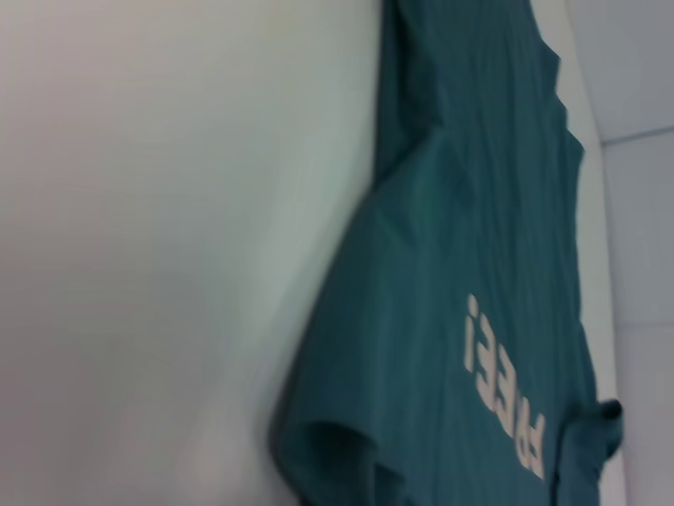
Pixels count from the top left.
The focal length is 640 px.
Point <648, 194> closer than point <408, 296>? True or false?

false

Camera distance of point <180, 268>, in m?

Depth: 0.162 m.

At what distance from the camera does point <293, 20> appear, in m?

Maybe 0.234 m.

